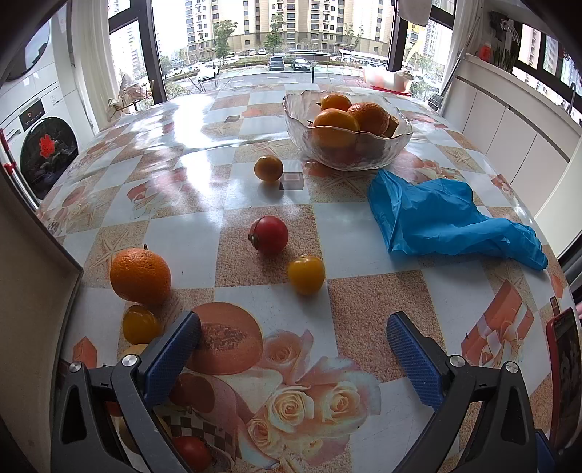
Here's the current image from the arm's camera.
Reading the picture as a north-up map, is the tan round fruit @ column 373, row 119 further north than the small yellow fruit @ column 306, row 273? Answer: yes
Suppose the picture is drawn on a screen starting at its top row. Which shows up first, the small yellow fruit @ column 306, row 273 or the tan round fruit @ column 373, row 119? Answer: the tan round fruit
